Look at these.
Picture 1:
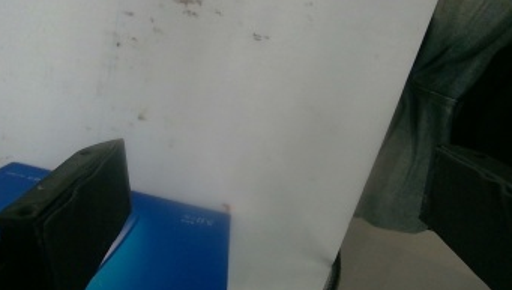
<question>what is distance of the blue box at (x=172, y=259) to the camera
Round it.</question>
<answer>0.27 meters</answer>
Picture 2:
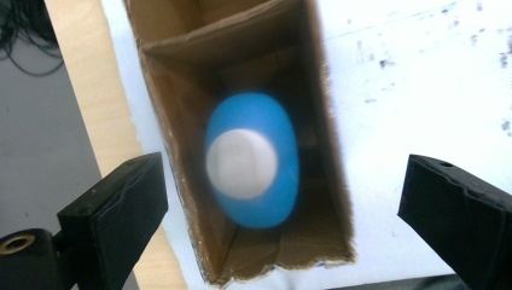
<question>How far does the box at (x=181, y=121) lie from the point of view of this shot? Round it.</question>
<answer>0.17 meters</answer>
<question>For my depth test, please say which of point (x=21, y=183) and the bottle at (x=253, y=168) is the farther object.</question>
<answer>point (x=21, y=183)</answer>
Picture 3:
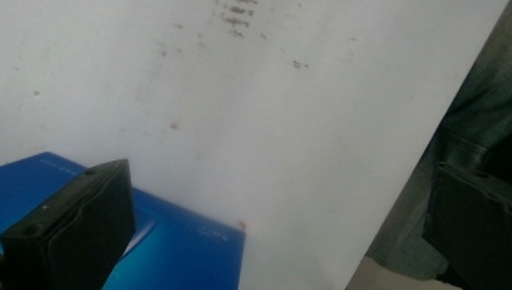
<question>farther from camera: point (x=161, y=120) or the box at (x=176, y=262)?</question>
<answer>point (x=161, y=120)</answer>
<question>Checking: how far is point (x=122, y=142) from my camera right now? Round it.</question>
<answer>0.35 meters</answer>
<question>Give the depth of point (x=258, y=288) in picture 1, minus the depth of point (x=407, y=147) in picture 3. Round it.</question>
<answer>0.06 meters</answer>
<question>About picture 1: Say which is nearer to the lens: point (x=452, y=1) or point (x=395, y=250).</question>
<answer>point (x=452, y=1)</answer>
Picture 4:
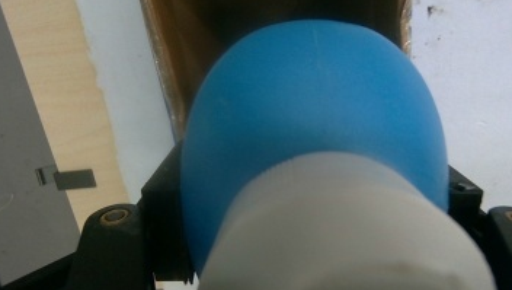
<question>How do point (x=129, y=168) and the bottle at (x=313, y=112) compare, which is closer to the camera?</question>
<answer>the bottle at (x=313, y=112)</answer>
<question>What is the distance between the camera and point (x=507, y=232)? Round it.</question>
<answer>0.07 meters</answer>
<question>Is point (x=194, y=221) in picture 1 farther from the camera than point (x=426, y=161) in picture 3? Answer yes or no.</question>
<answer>no</answer>
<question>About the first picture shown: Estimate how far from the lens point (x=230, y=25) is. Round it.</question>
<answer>0.31 meters</answer>
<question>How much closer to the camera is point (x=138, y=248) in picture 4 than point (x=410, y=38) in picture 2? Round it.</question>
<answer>0.20 meters</answer>
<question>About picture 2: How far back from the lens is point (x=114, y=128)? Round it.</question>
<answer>0.36 meters</answer>
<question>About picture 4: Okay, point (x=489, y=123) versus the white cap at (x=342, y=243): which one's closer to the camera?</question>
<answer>the white cap at (x=342, y=243)</answer>
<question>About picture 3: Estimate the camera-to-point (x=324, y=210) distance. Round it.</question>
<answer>0.37 meters</answer>
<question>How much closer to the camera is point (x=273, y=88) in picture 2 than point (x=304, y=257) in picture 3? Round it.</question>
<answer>0.08 meters</answer>
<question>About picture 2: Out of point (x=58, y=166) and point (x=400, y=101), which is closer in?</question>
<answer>point (x=400, y=101)</answer>
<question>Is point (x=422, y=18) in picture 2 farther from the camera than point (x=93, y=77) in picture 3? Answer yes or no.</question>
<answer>no</answer>
